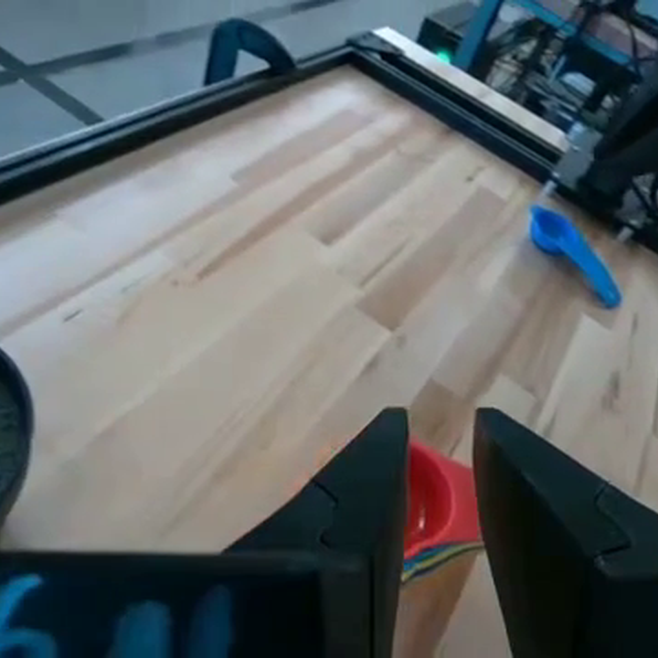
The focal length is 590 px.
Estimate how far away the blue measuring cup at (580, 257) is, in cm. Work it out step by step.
Actual span ≈ 12.3 cm
Edge pixels: (530, 213), (618, 290)
Apparent span = √((618 − 530)² + (290 − 213)²) = 117 px
Depth = focal length × actual span / apparent span = 590 × 12.3 / 117 = 62.0 cm
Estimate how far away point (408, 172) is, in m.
0.64
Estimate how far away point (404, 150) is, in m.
0.68
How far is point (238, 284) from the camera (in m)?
0.45
